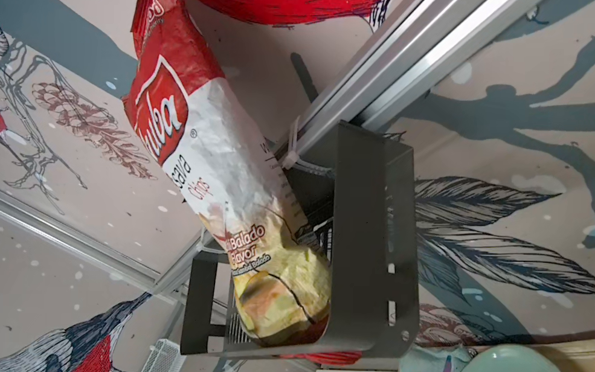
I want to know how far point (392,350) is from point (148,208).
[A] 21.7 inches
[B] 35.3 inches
[A] 21.7 inches
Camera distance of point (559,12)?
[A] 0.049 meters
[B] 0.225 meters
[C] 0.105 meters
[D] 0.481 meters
[B] 0.225 meters
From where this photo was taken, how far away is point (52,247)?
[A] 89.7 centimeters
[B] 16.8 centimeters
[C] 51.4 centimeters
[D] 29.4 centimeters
[A] 89.7 centimeters
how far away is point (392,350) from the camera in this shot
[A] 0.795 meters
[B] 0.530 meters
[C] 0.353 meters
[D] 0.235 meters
[D] 0.235 meters
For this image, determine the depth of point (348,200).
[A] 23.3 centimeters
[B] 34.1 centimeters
[A] 23.3 centimeters
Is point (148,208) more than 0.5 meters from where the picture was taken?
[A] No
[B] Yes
[B] Yes
